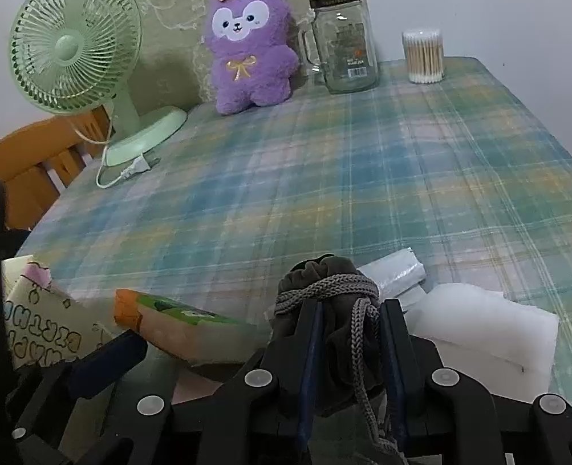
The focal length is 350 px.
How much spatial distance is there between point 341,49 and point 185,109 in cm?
33.9

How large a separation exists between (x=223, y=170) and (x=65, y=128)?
544 millimetres

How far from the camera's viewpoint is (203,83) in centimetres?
60.2

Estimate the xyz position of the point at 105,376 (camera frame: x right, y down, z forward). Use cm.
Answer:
(-9.4, 7.1, 15.0)

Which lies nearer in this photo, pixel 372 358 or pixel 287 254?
pixel 372 358

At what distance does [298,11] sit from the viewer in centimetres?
49.1

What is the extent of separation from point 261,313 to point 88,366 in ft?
0.374

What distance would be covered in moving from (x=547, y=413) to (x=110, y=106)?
0.815 meters

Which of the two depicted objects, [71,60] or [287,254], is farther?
[71,60]

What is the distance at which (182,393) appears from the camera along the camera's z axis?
0.627 feet

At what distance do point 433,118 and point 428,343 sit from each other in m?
0.315

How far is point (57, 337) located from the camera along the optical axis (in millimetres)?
168

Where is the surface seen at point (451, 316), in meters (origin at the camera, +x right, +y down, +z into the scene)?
(0.074, 0.039, 0.143)

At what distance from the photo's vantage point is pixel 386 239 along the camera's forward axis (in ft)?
0.765

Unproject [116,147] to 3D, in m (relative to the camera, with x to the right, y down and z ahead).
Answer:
(-0.295, -0.139, 0.538)

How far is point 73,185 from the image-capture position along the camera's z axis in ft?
1.776

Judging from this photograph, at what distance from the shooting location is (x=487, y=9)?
41.8 cm

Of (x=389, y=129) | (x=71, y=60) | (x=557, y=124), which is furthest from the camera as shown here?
(x=557, y=124)

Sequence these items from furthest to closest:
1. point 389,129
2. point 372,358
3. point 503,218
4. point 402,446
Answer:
point 389,129 > point 503,218 > point 372,358 > point 402,446

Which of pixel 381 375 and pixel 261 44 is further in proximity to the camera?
pixel 261 44

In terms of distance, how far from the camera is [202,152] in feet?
1.450

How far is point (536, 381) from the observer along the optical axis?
0.113 meters

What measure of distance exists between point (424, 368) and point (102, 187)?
51.0cm
